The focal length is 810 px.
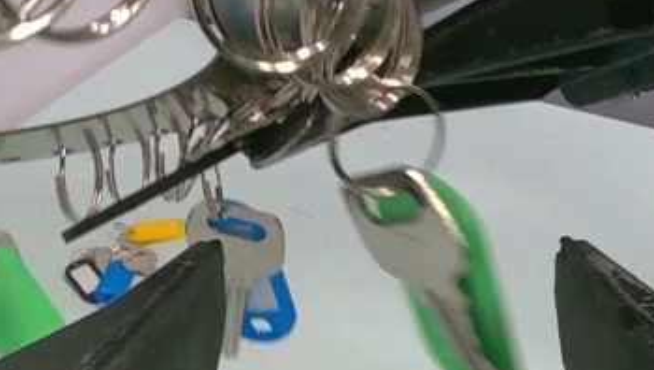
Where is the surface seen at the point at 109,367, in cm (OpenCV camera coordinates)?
(-2.4, 2.0, 9.2)

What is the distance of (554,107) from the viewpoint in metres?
0.770

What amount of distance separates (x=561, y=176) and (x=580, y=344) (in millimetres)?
584

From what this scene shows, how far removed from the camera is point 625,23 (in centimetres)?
13.2

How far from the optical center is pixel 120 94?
83.2cm

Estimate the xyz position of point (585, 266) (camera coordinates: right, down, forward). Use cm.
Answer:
(4.2, 1.3, 12.6)

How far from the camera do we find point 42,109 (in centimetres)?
82.1

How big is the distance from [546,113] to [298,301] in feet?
1.076

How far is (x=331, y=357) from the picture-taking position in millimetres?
552

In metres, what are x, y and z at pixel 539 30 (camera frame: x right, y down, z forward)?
(0.037, -0.027, 0.138)

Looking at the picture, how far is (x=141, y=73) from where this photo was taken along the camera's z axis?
2.842ft

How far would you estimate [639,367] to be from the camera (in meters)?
0.097

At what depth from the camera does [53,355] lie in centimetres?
9.6

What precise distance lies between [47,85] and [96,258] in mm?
259

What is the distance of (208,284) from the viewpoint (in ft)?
0.448
